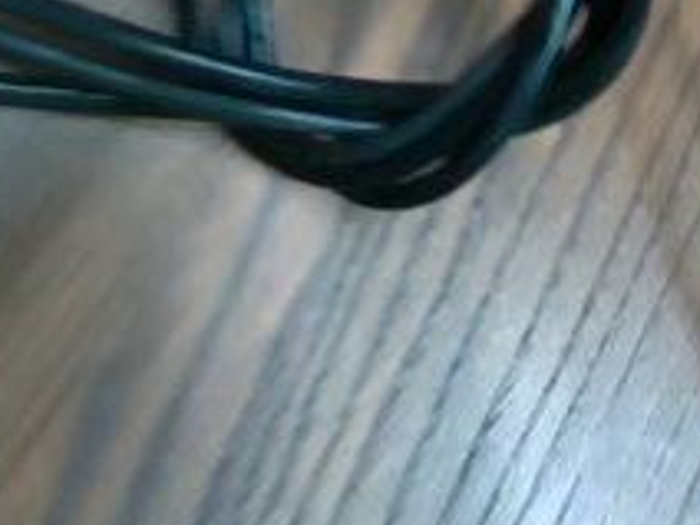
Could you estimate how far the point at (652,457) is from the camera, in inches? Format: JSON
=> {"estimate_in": 8.3}
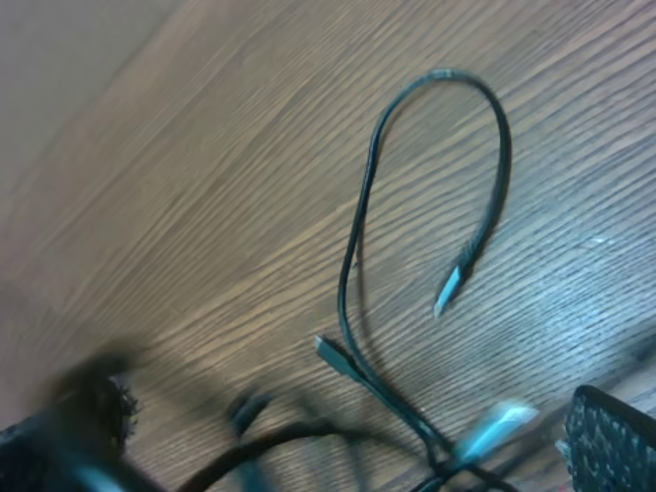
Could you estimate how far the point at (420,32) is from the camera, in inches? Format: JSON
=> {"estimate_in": 12.0}
